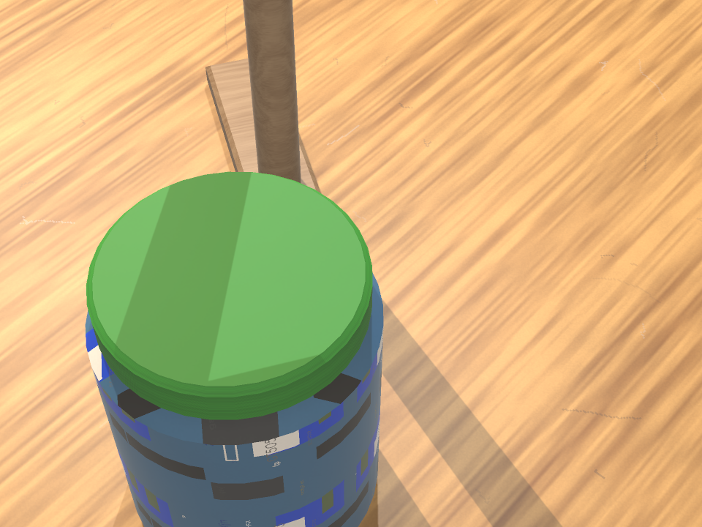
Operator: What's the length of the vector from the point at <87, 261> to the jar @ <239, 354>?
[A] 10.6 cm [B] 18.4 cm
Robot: [B]
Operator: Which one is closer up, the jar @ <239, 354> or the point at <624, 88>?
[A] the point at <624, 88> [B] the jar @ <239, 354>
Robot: [B]
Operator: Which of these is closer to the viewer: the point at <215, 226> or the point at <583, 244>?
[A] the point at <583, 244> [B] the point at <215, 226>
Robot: [B]
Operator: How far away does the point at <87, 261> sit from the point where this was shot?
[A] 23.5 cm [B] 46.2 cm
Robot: [B]
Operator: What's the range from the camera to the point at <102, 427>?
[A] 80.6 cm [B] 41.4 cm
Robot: [B]
